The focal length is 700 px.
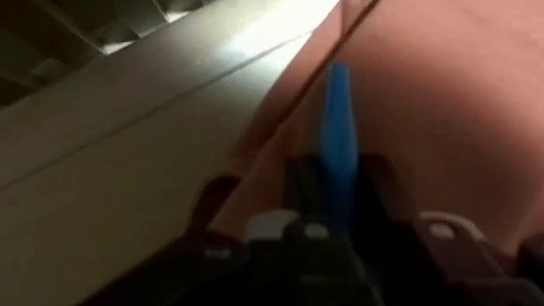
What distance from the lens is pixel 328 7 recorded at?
0.784ft

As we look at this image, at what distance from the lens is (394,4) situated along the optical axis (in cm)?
19.0

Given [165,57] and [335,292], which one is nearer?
[335,292]

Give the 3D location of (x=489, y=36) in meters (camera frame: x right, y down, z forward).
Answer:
(0.058, -0.032, 0.193)

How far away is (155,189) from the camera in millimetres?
239

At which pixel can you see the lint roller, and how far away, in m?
(340,127), 0.160 m

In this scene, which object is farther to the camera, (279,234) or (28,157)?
(28,157)

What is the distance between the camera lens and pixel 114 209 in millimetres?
238

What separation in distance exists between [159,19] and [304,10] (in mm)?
198

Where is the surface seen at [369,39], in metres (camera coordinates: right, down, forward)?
(0.026, -0.031, 0.189)

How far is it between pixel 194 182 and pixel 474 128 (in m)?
0.095

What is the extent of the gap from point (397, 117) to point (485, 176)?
28mm

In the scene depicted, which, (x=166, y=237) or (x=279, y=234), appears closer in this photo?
(x=279, y=234)

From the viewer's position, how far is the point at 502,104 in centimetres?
19.2

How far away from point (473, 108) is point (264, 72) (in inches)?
2.93

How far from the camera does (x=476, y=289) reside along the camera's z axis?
0.106 meters

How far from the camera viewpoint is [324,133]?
0.161 metres

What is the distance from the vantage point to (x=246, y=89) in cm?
23.8
